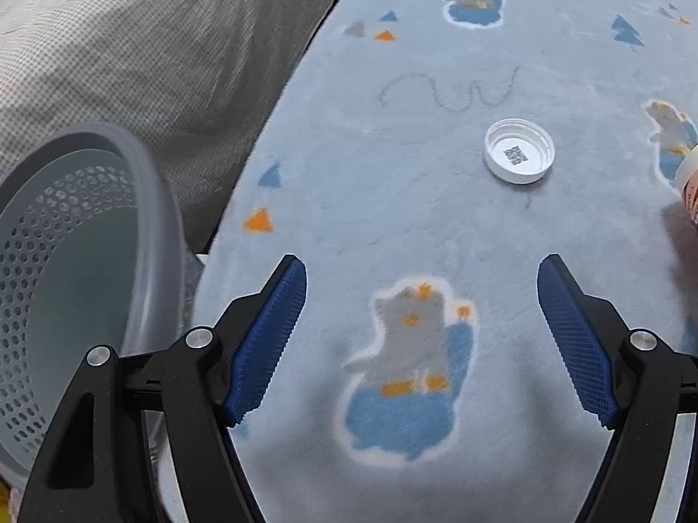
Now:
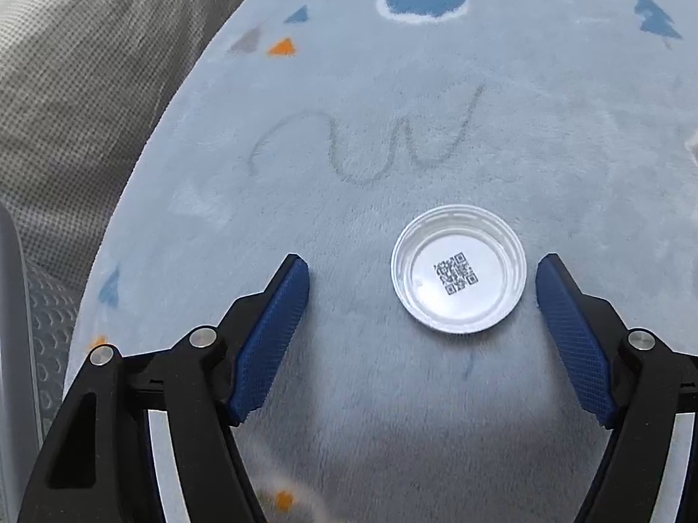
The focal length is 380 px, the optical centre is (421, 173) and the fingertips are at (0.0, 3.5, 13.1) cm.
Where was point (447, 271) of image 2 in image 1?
[511, 154]
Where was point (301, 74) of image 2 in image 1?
[403, 52]
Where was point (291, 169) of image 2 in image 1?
[410, 103]
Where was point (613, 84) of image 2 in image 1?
[596, 71]
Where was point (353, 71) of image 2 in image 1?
[438, 53]
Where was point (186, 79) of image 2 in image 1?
[310, 50]
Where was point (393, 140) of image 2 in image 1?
[471, 91]
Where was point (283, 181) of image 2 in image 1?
[406, 110]
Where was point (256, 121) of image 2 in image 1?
[379, 77]
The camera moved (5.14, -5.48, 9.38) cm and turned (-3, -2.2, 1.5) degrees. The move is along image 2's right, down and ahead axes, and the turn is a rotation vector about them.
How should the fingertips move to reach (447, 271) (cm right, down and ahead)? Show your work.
Match in image 1: (511, 154)
Lens distortion: small
Corrected for the turn = (511, 154) rotated by (3, 2.2, -1.5) degrees = (526, 131)
Disparity in y = 131 - 271 = -140 px
Pixels from centre = 131 - 173 = -42 px
Depth = (focal length * move down - pixels from centre * move ahead) / disparity = (380 * (-5.48) - (-42) * 9.38) / (-140) = (-2082.4 - (-393.96)) / (-140) = -1688.44 / (-140) = 12.1 cm
Right of the camera = (x - centre x) * depth / focal length = (447 - 421) * 12.1 / 380 = 0.8 cm
Down from the camera = (y - centre y) * depth / focal length = (271 - 173) * 12.1 / 380 = 3.1 cm
Offset = (right, down, depth) - fingertips = (0.8, 3.1, 12.1) - (0.0, 3.5, 13.1) = (0.8, -0.4, -1.0) cm
Between the fingers? yes
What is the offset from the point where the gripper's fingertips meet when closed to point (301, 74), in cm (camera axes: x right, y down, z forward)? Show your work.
Match in image 1: (403, 52)
Lens distortion: small
Corrected for the turn = (403, 52) rotated by (3, 2.2, -1.5) degrees = (414, 30)
Disparity in x = 414 - 301 = 113 px
Pixels from centre = 414 - 421 = -7 px
Depth = (focal length * move right - pixels from centre * move ahead) / disparity = (380 * 5.14 - (-7) * 9.38) / 113 = (1953.2 - (-65.66)) / 113 = 2018.86 / 113 = 17.9 cm
Right of the camera: about -6.0 cm
Down from the camera: about -5.0 cm
Offset = (right, down, depth) - fingertips = (-6.0, -5.0, 17.9) - (0.0, 3.5, 13.1) = (-6.0, -8.5, 4.8) cm
Between the fingers? no
